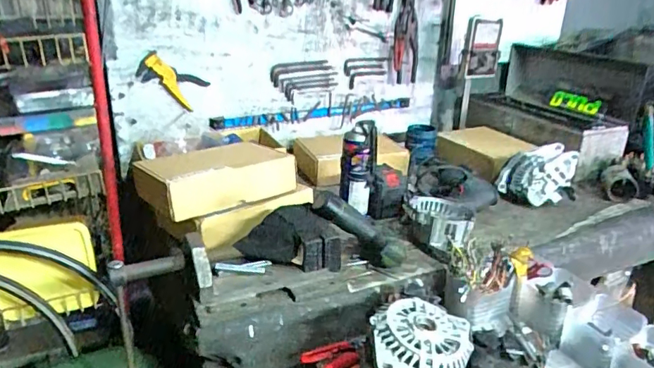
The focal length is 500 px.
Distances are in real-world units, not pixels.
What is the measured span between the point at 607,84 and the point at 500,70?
349mm

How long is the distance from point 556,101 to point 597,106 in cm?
13.2

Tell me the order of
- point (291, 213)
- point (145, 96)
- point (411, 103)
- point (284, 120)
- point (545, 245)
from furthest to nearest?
1. point (411, 103)
2. point (284, 120)
3. point (145, 96)
4. point (545, 245)
5. point (291, 213)

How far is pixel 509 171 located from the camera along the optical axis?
4.097ft

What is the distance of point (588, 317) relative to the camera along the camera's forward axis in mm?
835

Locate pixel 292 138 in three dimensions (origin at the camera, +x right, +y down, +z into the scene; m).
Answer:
(-0.104, -0.138, 1.514)

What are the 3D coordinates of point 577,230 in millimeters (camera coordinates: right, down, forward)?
(564, 106, 1123)

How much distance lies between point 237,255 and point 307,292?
0.139m

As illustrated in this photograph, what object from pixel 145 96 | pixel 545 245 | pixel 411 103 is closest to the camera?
pixel 545 245

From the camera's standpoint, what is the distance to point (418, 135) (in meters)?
1.540

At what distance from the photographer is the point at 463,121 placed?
78.45 inches

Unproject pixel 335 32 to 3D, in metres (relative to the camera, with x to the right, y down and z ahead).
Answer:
(0.026, -0.441, 1.455)

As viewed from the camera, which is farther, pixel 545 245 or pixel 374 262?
pixel 545 245

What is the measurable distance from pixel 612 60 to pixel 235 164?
1096 mm

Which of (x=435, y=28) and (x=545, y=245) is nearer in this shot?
(x=545, y=245)

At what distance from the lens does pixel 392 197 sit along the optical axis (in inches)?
45.38

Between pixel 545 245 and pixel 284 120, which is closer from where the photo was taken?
pixel 545 245

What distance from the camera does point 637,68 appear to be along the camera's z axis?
4.491 ft

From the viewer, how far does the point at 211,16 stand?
4.148 ft

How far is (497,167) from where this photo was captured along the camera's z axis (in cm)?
133.0

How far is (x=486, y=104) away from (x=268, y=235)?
3.375ft

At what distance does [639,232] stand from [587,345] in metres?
0.558

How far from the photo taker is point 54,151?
1.036m
